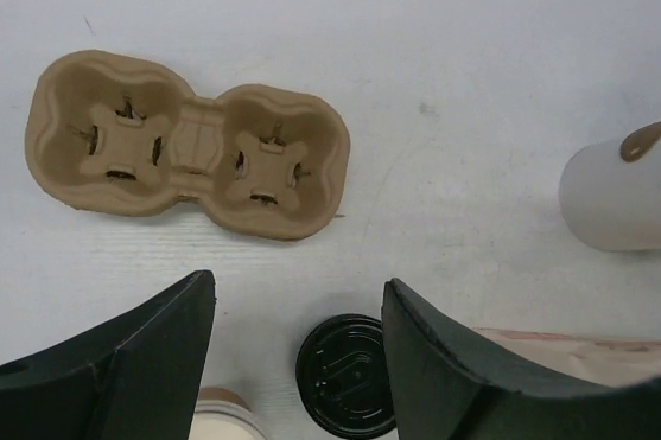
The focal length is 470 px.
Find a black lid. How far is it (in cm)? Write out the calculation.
Location: (342, 374)
Endpoints: (334, 317), (351, 439)
Size in pixels = √((351 - 334)² + (439 - 317)²) = 123 px
Actual size ≈ 9.0 cm
Distance from the camera = focal length × actual size / size in pixels = 470 × 9.0 / 123 = 34.4 cm
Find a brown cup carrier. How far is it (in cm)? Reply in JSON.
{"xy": [122, 140], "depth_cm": 34.7}
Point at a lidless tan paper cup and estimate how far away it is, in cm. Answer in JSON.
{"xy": [627, 187], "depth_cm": 36.6}
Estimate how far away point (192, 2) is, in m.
0.394
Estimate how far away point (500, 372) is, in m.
0.075
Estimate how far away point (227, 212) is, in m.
0.320
